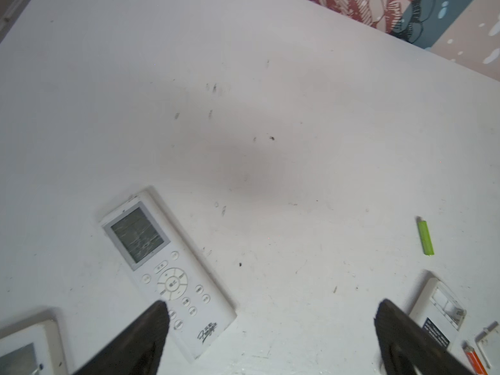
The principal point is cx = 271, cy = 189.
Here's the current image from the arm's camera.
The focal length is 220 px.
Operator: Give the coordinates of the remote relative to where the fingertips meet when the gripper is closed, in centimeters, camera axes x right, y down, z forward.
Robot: [-10.1, 2.8, 11.7]
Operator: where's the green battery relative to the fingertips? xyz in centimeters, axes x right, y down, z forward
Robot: [21.1, 1.1, 20.1]
